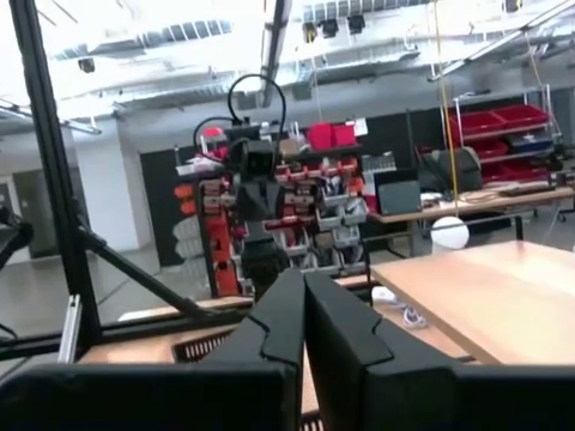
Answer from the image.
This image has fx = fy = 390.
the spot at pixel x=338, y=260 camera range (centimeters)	235
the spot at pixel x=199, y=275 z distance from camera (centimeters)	276
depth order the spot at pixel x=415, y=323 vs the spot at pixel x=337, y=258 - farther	spot at pixel x=337, y=258
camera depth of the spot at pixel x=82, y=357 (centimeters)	69
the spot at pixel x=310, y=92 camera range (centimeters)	436
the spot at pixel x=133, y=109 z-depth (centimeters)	427
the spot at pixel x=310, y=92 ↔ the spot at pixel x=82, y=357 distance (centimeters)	406
